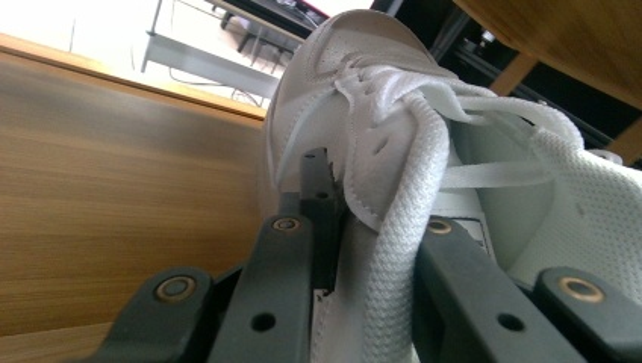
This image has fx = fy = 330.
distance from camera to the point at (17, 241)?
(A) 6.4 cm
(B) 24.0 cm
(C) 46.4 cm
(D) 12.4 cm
(D) 12.4 cm

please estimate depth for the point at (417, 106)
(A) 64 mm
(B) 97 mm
(B) 97 mm

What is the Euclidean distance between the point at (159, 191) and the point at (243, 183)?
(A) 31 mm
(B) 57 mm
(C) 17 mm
(B) 57 mm

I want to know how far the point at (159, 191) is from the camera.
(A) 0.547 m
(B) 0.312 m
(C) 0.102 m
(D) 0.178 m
(D) 0.178 m

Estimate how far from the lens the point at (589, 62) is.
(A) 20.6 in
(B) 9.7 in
(B) 9.7 in

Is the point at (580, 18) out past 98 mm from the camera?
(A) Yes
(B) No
(A) Yes

